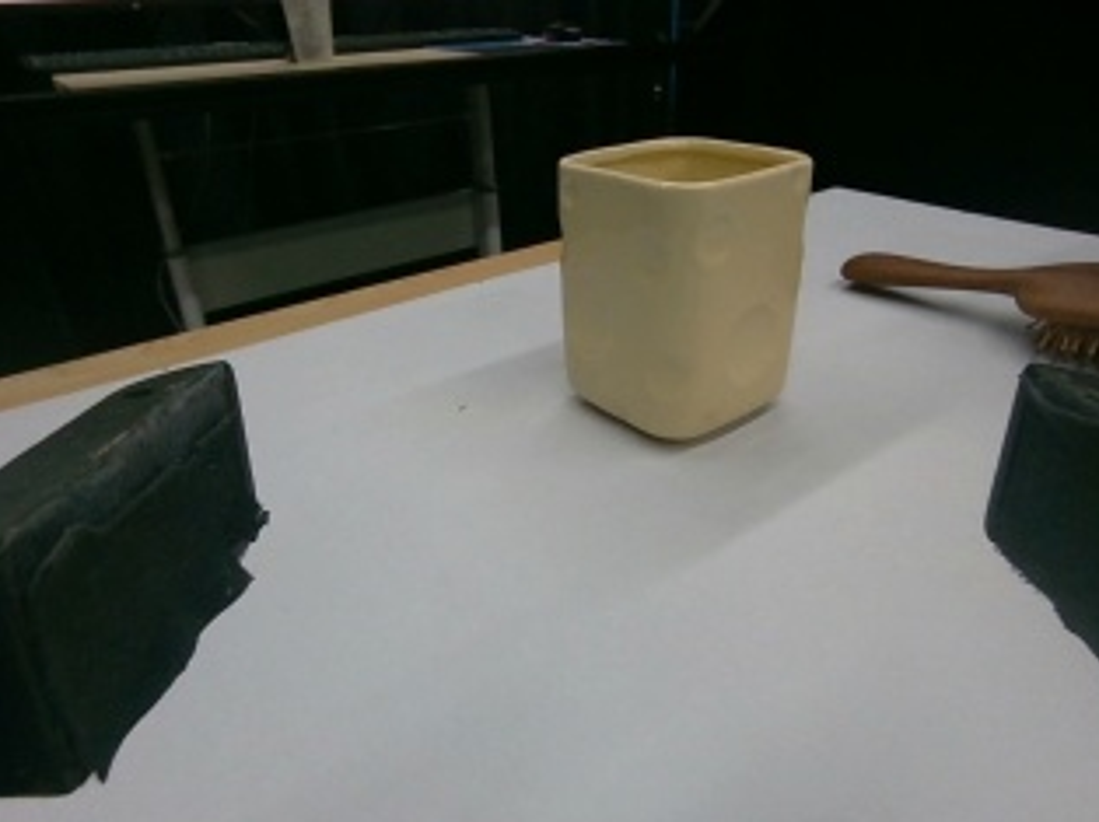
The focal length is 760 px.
Query: How far should the jaws open to grab the cream square cup?
Result: 3.9 inches, roughly.
Query: Looking at this photo, what's the depth of the cream square cup?
Result: It's about 10.6 inches away.
